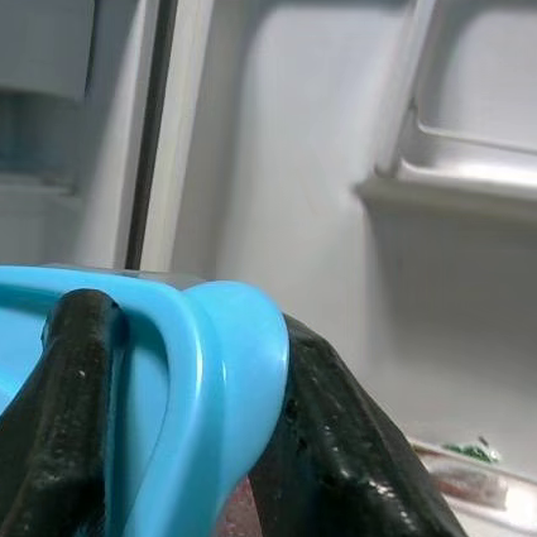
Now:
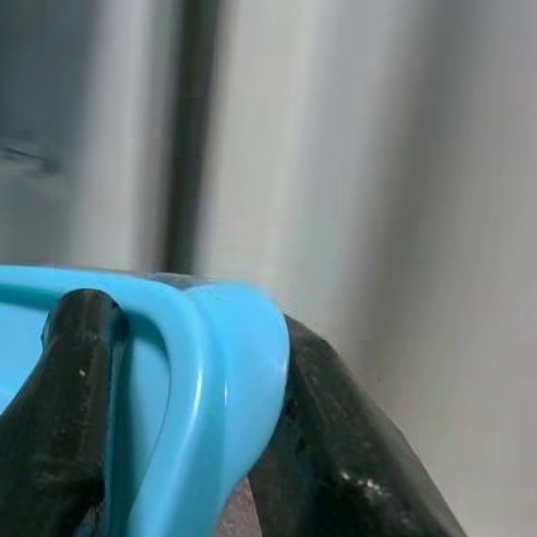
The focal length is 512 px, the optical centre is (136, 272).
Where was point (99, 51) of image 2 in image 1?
[105, 137]
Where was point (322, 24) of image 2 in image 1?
[193, 149]
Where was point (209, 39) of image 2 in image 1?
[154, 144]
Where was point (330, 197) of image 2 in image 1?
[196, 217]
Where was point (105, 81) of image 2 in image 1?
[107, 152]
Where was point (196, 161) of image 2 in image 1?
[146, 197]
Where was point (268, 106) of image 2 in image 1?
[173, 177]
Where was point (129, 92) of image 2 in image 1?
[118, 160]
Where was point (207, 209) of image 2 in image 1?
[149, 219]
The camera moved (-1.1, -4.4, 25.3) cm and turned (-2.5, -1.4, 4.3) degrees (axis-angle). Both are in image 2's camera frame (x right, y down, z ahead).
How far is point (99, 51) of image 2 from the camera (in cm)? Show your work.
Same point in image 1: (105, 137)
Lens distortion: small
Corrected for the turn = (105, 137) rotated by (2.5, 1.4, -4.3) degrees = (106, 115)
Shift in y = 115 − 51 = 64 px
Pixels from centre = 115 − 272 = -157 px
Depth = (focal length × move down − pixels from centre × move ahead) ÷ shift = (512 × (-4.4) − (-157) × 25.3) ÷ 64 = (-2252.8 − (-3972.1)) ÷ 64 = 1719.3 ÷ 64 = 26.9 cm
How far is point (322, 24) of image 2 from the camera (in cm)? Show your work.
Same point in image 1: (193, 149)
Lens distortion: small
Corrected for the turn = (193, 149) rotated by (2.5, 1.4, -4.3) degrees = (196, 120)
Shift in x = 196 − 322 = -126 px
Pixels from centre = 196 − 136 = 60 px
Depth = (focal length × move right − pixels from centre × move ahead) ÷ shift = (512 × (-1.1) − 60 × 25.3) ÷ (-126) = (-563.2 − 1518) ÷ (-126) = -2081.2 ÷ (-126) = 16.5 cm
